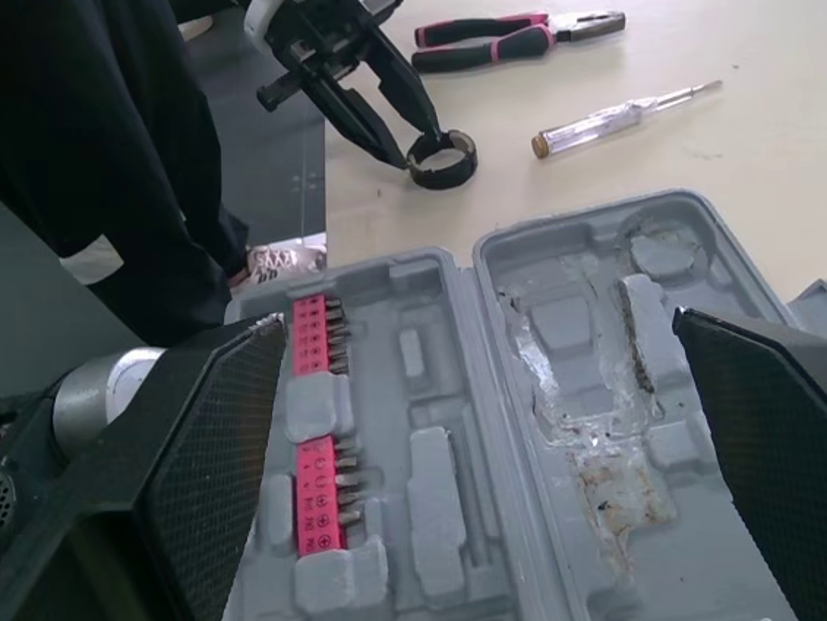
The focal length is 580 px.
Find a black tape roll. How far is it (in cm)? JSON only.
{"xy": [454, 175], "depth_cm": 33.5}
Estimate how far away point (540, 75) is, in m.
0.397
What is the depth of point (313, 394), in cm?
24.9
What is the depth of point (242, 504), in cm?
7.8
